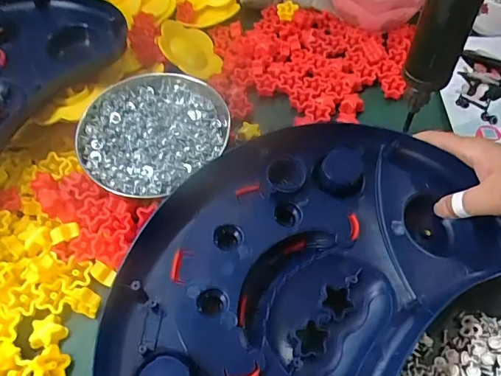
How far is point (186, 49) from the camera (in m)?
0.470
